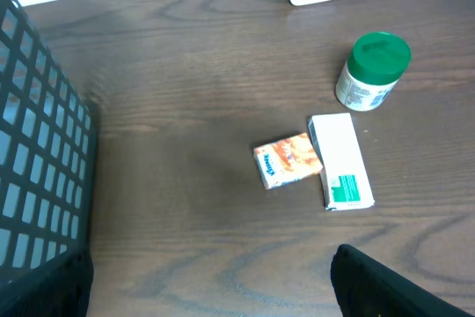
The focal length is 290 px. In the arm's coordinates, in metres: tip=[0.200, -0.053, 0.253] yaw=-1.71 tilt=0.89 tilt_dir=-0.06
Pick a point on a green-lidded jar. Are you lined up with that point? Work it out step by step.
Green-lidded jar: at (380, 57)
Where the gripper would land if lowered straight down: (233, 281)
Offset right in the image ≈ 0.185 m
Offset up in the image ≈ 0.244 m
Image right, in the arm's axes = (cos(yaw), sin(yaw)) = (cos(-1.71), sin(-1.71)) = (-0.139, -0.990)
Image up, in the arm's axes = (-sin(yaw), cos(yaw)) = (0.990, -0.139)
Move = offset right × image right + offset up × image up = 0.185 × (-0.139, -0.990) + 0.244 × (0.990, -0.139) = (0.216, -0.217) m
New position = tip + move = (0.200, -0.053) + (0.216, -0.217) = (0.416, -0.270) m
Distance to move = √(0.216² + (-0.217)²) = 0.306 m
Lined up (within 0.02 m)? 0.306 ≥ 0.02, so no
